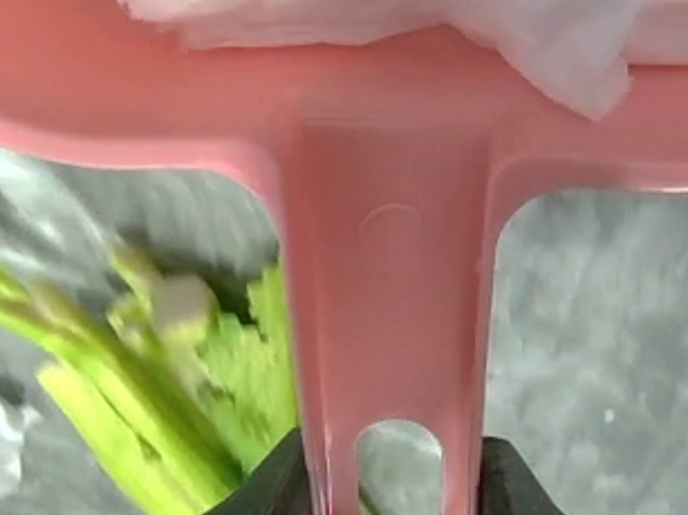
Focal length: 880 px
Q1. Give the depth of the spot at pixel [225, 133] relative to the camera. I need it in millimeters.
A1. 107 mm.

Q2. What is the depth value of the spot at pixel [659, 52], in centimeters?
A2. 11 cm.

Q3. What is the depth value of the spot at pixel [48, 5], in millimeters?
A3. 123 mm.

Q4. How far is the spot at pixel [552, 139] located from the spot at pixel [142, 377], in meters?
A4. 0.11 m.

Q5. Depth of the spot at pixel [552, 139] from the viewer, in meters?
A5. 0.10 m.

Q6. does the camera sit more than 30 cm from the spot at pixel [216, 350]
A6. No.

